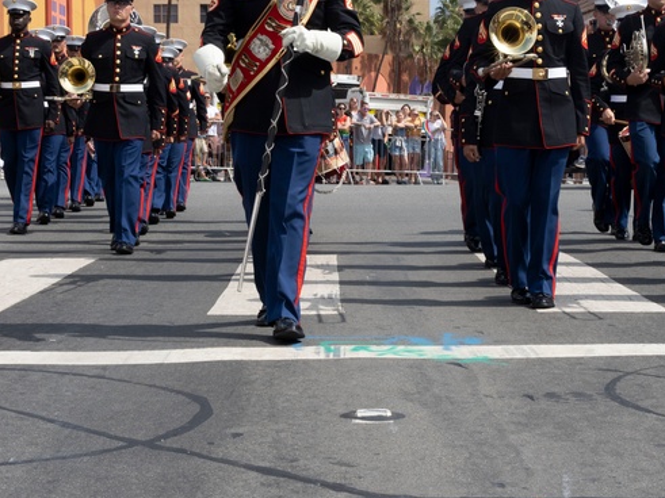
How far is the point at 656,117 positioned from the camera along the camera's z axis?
12.5 m

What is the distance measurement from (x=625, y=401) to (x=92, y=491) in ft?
7.49

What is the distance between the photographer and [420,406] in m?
5.80

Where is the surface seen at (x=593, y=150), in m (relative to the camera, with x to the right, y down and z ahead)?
(2.33, -0.87, 13.35)

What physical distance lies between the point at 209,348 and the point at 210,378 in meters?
0.83

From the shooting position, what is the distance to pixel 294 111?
300 inches

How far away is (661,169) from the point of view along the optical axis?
12.6m

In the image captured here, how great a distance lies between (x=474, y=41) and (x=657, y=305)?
2215 millimetres

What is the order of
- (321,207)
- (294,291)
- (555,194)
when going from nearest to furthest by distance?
(294,291) < (555,194) < (321,207)

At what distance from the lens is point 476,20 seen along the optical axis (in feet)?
32.5

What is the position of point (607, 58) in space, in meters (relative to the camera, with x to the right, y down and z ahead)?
(2.35, -1.63, 12.75)

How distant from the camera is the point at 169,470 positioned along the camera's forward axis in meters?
4.84

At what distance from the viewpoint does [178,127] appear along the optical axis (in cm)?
1719

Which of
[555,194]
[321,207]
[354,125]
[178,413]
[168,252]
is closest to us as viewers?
[178,413]

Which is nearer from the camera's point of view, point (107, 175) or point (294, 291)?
point (294, 291)

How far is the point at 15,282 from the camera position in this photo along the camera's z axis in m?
10.3

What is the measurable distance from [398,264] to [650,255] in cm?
221

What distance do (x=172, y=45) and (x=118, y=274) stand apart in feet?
21.3

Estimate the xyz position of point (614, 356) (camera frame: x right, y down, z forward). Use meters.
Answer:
(1.31, 0.50, 6.99)

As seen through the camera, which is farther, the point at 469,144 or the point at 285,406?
the point at 469,144

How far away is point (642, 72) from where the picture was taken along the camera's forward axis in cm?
1202

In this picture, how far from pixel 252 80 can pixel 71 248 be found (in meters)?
5.90

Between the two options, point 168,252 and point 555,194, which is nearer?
point 555,194
